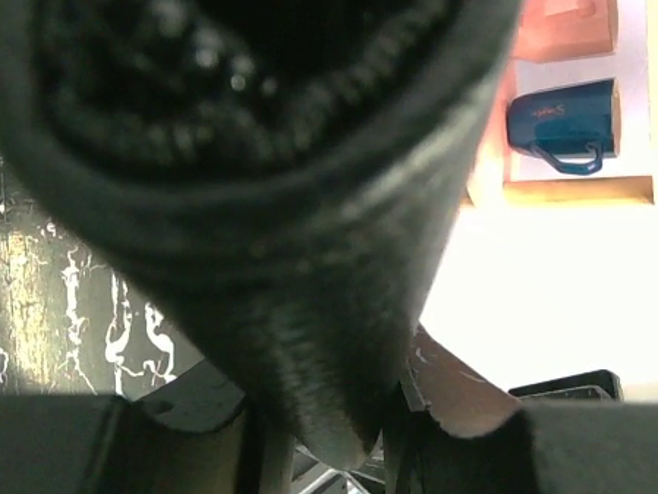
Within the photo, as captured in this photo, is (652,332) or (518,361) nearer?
(652,332)

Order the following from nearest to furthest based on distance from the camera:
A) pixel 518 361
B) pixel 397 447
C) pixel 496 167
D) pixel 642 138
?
pixel 397 447
pixel 496 167
pixel 642 138
pixel 518 361

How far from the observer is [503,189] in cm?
62.5

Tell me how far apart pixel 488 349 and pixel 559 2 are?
47.1cm

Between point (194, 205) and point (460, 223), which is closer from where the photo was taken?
point (194, 205)

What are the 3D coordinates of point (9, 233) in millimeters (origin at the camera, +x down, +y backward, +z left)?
(-9, -374, 207)

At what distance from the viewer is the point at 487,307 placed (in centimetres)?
80.4

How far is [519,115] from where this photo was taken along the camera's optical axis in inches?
24.61

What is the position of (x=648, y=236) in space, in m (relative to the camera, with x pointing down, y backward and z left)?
(-0.013, -0.681, -0.389)

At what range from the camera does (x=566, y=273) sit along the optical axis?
2.425 ft

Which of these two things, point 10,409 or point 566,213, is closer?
point 10,409

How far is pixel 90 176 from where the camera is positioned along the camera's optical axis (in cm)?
4.3

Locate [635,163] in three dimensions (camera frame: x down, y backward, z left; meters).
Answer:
(-0.099, -0.658, -0.362)

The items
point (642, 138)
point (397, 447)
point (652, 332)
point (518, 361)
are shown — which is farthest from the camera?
point (518, 361)

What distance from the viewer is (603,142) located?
1.864 ft

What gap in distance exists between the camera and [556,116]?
594 millimetres

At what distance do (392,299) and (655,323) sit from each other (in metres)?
0.752

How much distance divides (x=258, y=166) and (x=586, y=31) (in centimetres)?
60.6

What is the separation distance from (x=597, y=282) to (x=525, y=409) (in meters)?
0.762

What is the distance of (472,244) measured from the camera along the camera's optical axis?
2.632ft

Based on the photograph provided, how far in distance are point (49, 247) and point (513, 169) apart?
48.8 cm

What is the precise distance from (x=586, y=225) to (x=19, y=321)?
63.4 cm

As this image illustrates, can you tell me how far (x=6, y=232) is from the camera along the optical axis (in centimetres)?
37.2
